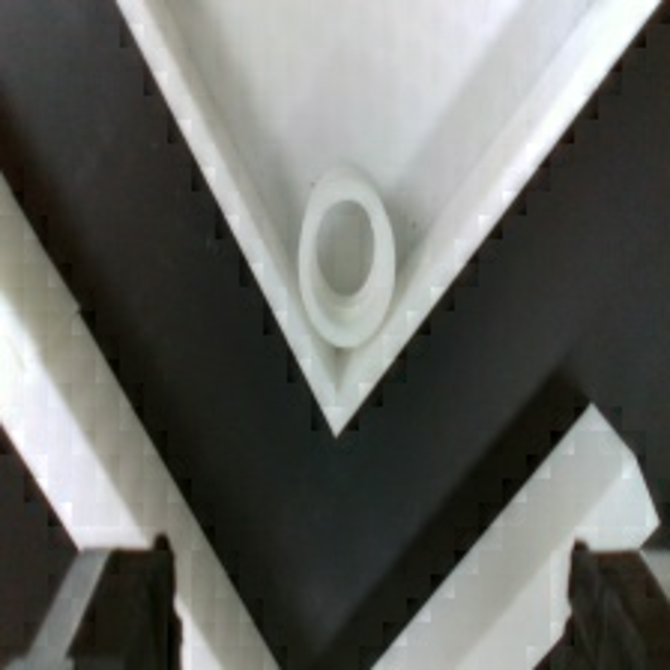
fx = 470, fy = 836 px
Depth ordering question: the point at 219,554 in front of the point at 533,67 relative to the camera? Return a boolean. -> False
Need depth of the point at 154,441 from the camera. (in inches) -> 7.8 in
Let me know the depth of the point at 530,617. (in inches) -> 7.3 in
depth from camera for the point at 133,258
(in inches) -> 7.2 in
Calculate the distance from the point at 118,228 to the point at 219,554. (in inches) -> 3.4 in
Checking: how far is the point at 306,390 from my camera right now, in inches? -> 7.7 in
